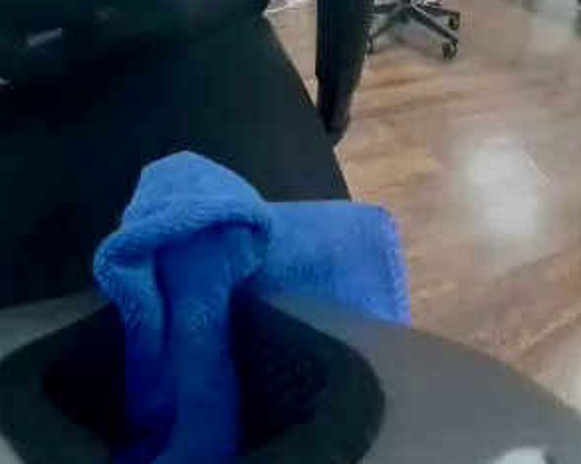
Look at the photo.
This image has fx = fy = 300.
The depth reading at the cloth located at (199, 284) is 9.0 cm.
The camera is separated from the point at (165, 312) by 8.8 cm.
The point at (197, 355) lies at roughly 9.4 cm from the camera.
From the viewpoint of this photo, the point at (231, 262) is 9.4 cm away.
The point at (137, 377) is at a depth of 8.8 cm.
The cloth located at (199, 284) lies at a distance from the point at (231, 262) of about 1.2 cm.
